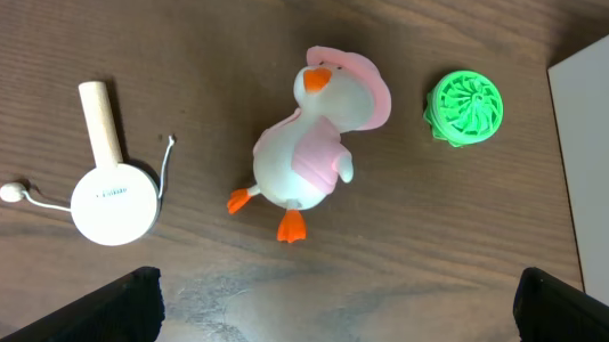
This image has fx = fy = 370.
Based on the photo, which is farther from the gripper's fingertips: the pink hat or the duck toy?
The pink hat.
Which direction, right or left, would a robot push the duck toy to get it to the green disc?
Right.
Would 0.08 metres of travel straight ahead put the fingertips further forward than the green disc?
No.
